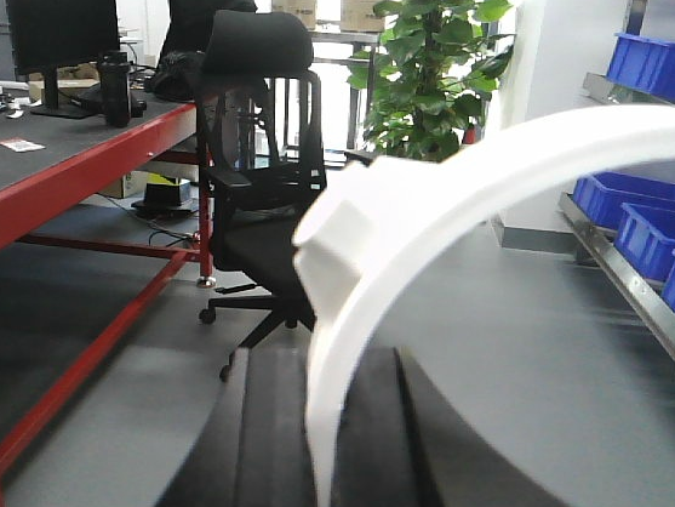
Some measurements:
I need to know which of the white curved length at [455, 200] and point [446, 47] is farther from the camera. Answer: point [446, 47]
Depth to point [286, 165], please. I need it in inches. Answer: 81.5 inches
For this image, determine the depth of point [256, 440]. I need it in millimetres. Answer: 85 millimetres
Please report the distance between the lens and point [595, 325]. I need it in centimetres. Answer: 233.2 centimetres
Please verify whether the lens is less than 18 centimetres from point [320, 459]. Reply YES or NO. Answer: YES
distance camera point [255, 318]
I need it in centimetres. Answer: 224.6 centimetres
